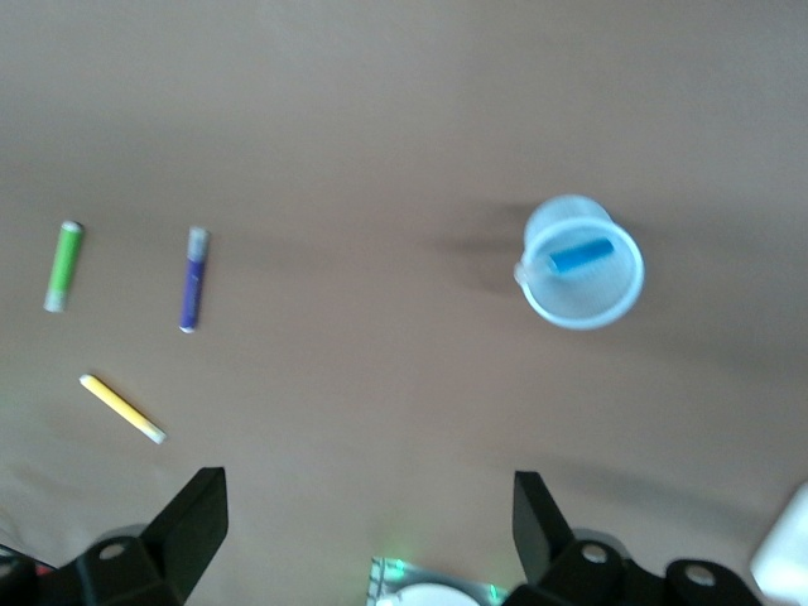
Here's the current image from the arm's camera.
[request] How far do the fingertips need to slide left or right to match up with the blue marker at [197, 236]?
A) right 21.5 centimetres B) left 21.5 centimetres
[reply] B) left 21.5 centimetres
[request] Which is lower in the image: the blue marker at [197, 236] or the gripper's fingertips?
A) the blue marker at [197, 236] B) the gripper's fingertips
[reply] B) the gripper's fingertips
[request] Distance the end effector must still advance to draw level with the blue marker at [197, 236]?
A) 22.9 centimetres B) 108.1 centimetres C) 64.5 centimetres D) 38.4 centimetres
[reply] D) 38.4 centimetres
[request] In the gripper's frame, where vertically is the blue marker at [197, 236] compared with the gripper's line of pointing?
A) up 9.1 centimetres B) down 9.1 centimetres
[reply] A) up 9.1 centimetres
